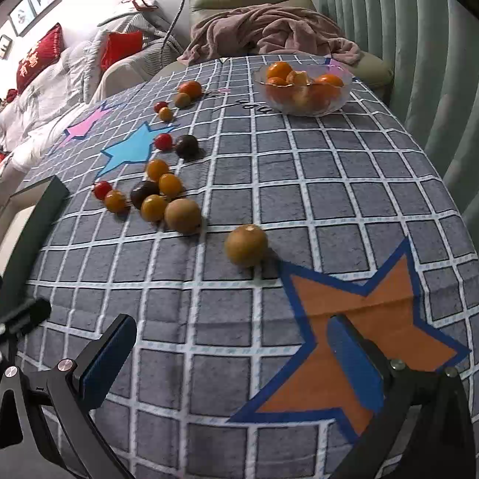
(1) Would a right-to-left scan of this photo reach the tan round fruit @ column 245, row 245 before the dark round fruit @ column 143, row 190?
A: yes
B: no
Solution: A
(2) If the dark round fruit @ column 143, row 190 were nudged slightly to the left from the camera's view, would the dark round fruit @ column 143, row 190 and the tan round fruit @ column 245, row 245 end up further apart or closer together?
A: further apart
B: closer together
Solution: A
